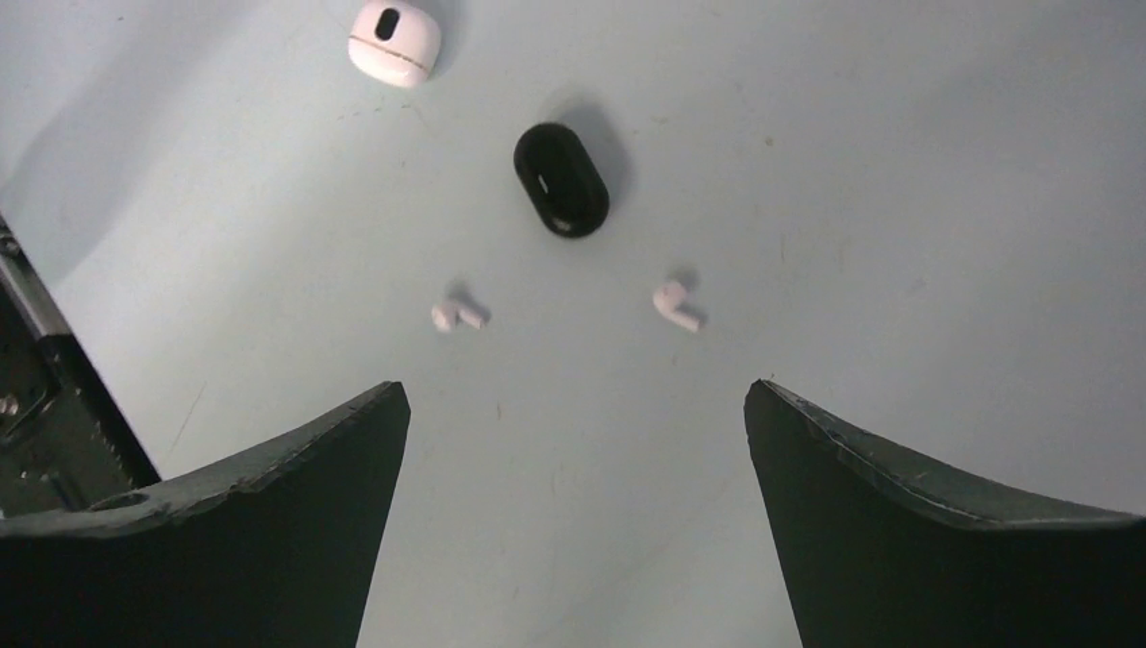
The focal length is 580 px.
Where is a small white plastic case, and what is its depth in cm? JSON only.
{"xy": [395, 34], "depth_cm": 32.8}
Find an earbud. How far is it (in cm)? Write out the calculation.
Position in the image: (670, 296)
Opposite edges: (664, 285), (683, 327)
Apparent size = sqrt((683 - 664)^2 + (327 - 285)^2) = 46 px
Physical size: about 2.5 cm
Depth = focal length * physical size / apparent size = 580 * 2.5 / 46 = 31.5 cm
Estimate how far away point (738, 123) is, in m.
0.308
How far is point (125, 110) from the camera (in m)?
0.405
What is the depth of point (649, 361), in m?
0.324
